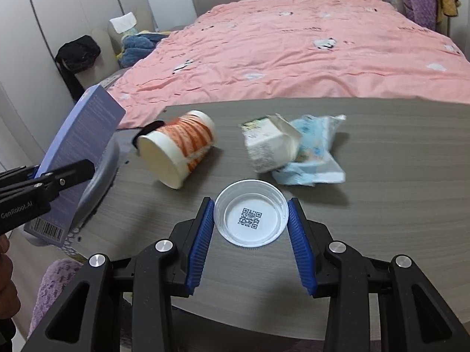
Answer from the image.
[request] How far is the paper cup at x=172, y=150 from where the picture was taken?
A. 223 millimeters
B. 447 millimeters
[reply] A.
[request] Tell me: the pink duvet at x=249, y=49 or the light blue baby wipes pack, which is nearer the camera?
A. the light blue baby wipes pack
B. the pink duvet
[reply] A.
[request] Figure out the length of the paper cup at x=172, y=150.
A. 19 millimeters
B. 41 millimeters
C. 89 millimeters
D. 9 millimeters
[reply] C.
